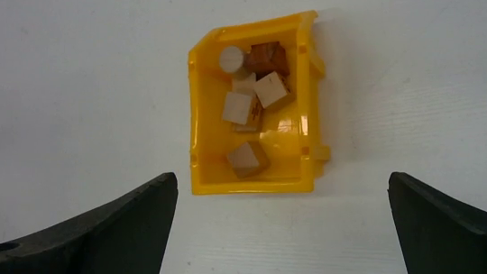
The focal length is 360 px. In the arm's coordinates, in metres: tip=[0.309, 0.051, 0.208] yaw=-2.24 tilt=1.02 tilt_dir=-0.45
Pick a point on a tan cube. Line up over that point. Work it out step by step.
Tan cube: at (249, 160)
Going straight down, the gripper lands at: (361, 169)
Gap right in the picture: about -0.106 m
Gap up in the picture: about 0.009 m
Picture right, in the arm's axes = (cos(yaw), sin(yaw)) = (cos(-2.24), sin(-2.24)) = (-0.620, -0.784)
Picture up, in the arm's axes = (-sin(yaw), cos(yaw)) = (0.784, -0.620)
Move = gap right * picture right + gap up * picture up = -0.106 * (-0.620, -0.784) + 0.009 * (0.784, -0.620) = (0.073, 0.078) m
Target = tip + move = (0.309, 0.051) + (0.073, 0.078) = (0.382, 0.129) m
Length of the move = sqrt(0.073^2 + 0.078^2) = 0.107 m
Lined up before the move (within 0.02 m)? 0.107 >= 0.02, so no
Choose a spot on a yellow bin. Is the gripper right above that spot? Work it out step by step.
Yellow bin: at (289, 137)
Going straight down, the gripper lands at: (361, 169)
Gap right in the picture: about -0.073 m
Gap up in the picture: about 0.034 m
Picture right, in the arm's axes = (cos(yaw), sin(yaw)) = (cos(-2.24), sin(-2.24)) = (-0.620, -0.784)
Picture up, in the arm's axes = (-sin(yaw), cos(yaw)) = (0.784, -0.620)
Move = gap right * picture right + gap up * picture up = -0.073 * (-0.620, -0.784) + 0.034 * (0.784, -0.620) = (0.072, 0.036) m
Target = tip + move = (0.309, 0.051) + (0.072, 0.036) = (0.381, 0.087) m
Length of the move = sqrt(0.072^2 + 0.036^2) = 0.080 m
Lined up (within 0.02 m)? 0.080 >= 0.02, so no
